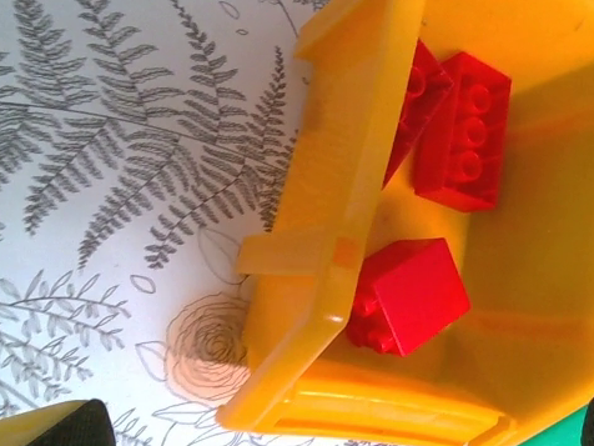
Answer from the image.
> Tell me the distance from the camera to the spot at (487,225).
It's 22.0cm away.
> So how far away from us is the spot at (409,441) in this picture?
It's about 17.2cm away.
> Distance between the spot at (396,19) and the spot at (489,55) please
9.8cm
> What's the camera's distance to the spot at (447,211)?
Estimated at 22.6cm.
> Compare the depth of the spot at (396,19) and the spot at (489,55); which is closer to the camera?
The closer one is the spot at (396,19).
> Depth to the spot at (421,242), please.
19.3cm, roughly.
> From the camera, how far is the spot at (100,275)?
Close to 16.8cm.
